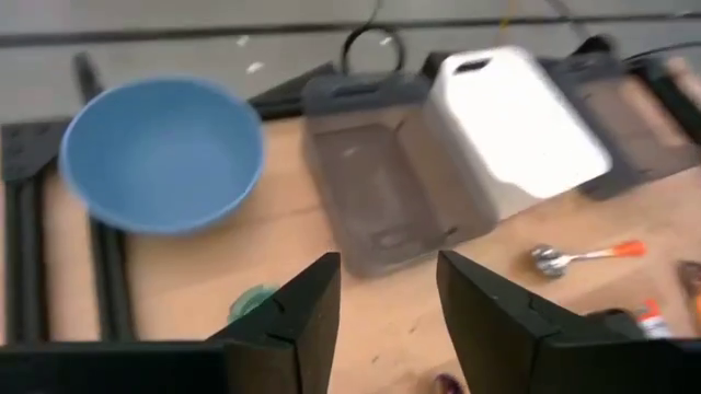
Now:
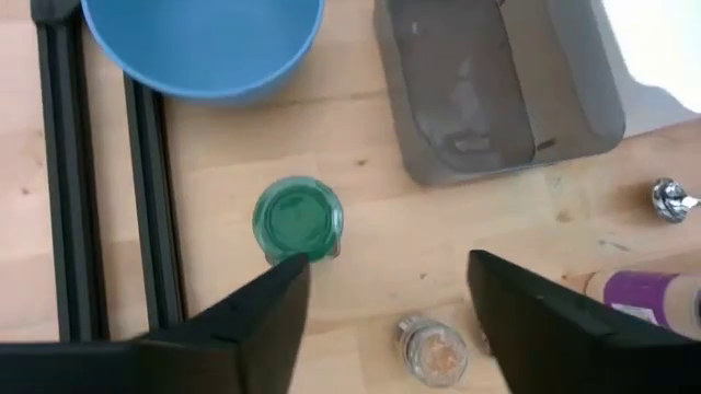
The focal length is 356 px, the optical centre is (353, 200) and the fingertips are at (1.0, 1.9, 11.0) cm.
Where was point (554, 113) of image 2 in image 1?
[453, 207]
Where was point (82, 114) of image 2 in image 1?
[42, 261]
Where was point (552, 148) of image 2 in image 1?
[456, 233]
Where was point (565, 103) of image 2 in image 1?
[456, 199]
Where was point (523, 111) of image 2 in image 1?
[428, 208]
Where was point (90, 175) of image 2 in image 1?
[46, 314]
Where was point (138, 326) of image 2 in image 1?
out of view
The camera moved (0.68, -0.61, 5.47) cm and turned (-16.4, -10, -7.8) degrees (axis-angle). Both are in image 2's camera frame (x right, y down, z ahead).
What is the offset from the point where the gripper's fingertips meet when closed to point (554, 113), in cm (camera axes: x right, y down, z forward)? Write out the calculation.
Same point in image 1: (453, 207)
Lens distortion: small, but the shift is too small to rely on once the turn is undone
Depth ≈ 29.4 cm
Right of the camera ≈ 16.8 cm
Down from the camera ≈ -7.3 cm
From the fingertips = (right, down, depth) - fingertips = (16.8, -7.3, 29.4) - (1.0, 1.9, 11.0) = (15.8, -9.2, 18.4) cm
Between the fingers? no
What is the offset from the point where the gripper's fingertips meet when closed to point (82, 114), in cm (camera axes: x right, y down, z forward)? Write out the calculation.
Same point in image 1: (42, 261)
Lens distortion: small
Corrected for the turn = (42, 261) rotated by (16.4, 10, 7.8) degrees = (138, 123)
Shift in x = 138 - 82 = 56 px
Pixels from centre = 138 - 353 = -215 px
Depth = (focal length * move right - pixels from centre * move ahead) / shift = (356 * 0.68 - (-215) * 5.47) / 56 = (242.08 - (-1176.05)) / 56 = 1418.13 / 56 = 25.3 cm
Right of the camera ≈ -19.5 cm
Down from the camera ≈ -6.3 cm
From the fingertips = (right, down, depth) - fingertips = (-19.5, -6.3, 25.3) - (1.0, 1.9, 11.0) = (-20.5, -8.2, 14.3) cm
Between the fingers? no
